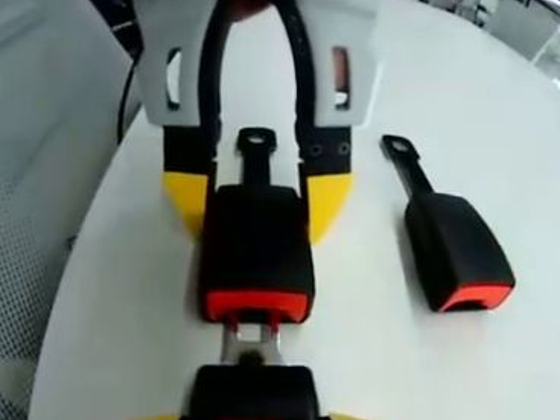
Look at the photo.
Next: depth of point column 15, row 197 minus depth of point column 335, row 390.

Depth difference is 3.2 cm.

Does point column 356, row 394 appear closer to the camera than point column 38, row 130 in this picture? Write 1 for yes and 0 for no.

1

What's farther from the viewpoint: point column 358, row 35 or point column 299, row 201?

Point column 299, row 201, it's more distant.

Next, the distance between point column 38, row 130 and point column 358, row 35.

That's roughly 21.0 cm.

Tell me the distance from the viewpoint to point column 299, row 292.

Around 12.8 cm.

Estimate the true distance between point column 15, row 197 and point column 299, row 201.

I'd say 17.7 cm.

